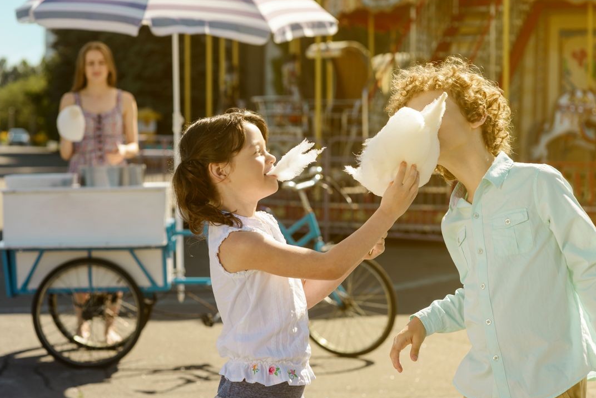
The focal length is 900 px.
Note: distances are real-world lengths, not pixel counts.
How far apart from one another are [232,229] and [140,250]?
3393 millimetres

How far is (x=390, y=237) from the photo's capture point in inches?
496

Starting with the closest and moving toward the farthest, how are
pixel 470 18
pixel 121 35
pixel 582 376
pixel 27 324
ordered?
pixel 582 376, pixel 27 324, pixel 470 18, pixel 121 35

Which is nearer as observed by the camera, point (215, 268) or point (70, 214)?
point (215, 268)

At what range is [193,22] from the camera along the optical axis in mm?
6976

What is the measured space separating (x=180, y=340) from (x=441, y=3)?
33.3ft

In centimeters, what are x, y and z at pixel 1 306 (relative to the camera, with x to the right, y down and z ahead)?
(-263, 96, 792)

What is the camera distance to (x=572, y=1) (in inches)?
498

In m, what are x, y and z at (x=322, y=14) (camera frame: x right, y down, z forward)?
(0.21, -1.59, 7.77)

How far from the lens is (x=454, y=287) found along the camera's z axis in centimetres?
871

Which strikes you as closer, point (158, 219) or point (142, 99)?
point (158, 219)

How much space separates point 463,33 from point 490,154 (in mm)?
12705

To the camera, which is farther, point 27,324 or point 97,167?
point 27,324

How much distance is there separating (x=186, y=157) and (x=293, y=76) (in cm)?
1245

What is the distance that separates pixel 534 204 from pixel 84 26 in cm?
507

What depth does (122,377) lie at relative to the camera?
18.6ft

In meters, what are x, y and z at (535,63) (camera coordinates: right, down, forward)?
(3.76, -2.14, 14.31)

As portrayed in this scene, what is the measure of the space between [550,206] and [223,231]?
3.02ft

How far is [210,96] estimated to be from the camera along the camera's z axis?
42.3ft

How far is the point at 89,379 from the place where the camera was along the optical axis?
565cm

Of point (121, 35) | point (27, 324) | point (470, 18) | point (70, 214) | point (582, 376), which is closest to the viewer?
point (582, 376)

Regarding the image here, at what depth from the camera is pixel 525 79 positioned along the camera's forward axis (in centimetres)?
1438

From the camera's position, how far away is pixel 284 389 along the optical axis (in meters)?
2.57
